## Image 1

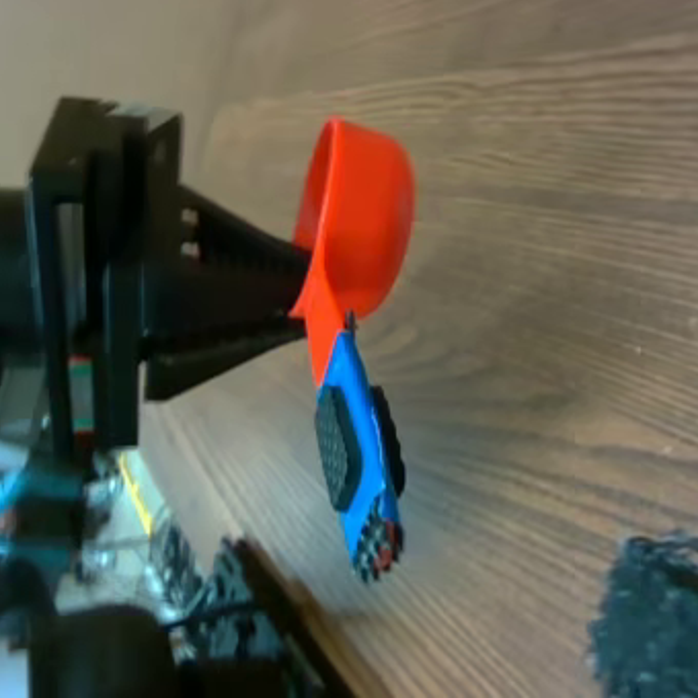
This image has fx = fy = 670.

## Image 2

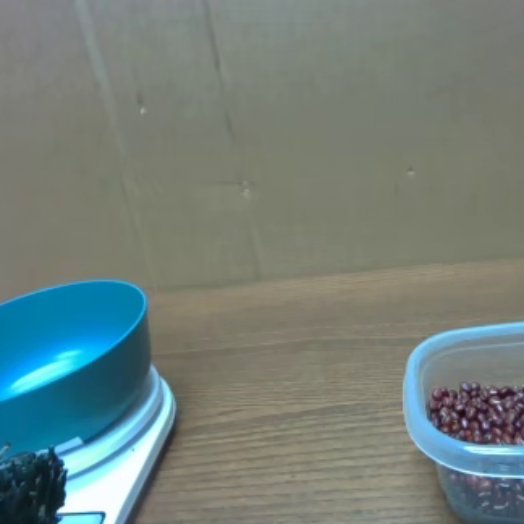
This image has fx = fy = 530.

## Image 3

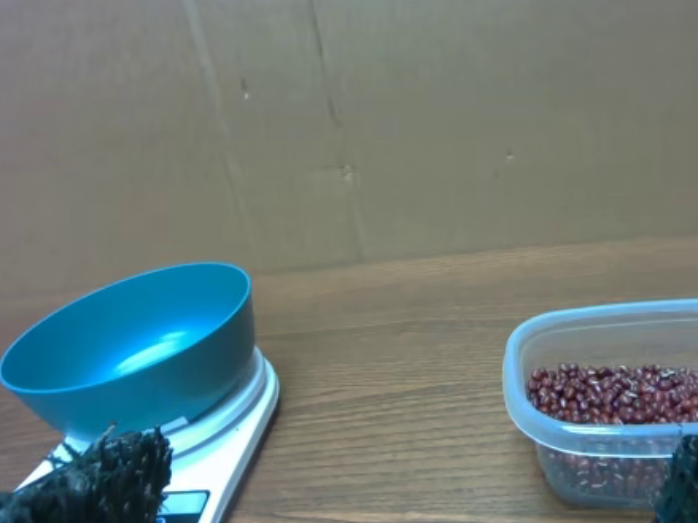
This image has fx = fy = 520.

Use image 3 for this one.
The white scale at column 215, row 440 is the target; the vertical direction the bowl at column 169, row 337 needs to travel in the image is down.
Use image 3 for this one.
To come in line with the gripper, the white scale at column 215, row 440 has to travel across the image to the right.
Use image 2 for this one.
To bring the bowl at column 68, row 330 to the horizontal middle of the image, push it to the right.
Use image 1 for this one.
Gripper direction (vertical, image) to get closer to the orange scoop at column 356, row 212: up.
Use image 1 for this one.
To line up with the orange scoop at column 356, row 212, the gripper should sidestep right.
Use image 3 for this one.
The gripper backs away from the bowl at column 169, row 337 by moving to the right.
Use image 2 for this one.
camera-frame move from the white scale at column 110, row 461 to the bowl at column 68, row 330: 7 centimetres to the left, 8 centimetres up and 9 centimetres forward
